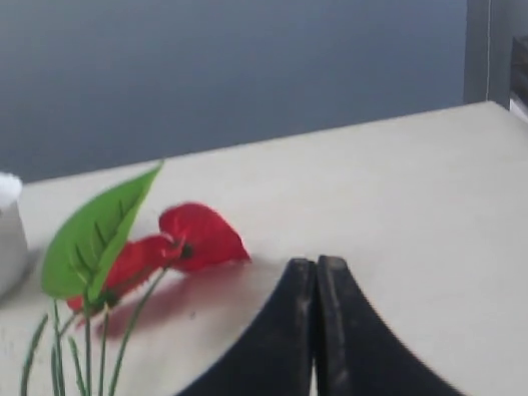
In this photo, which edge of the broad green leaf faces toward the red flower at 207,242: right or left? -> right
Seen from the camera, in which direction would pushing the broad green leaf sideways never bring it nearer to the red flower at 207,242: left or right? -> left
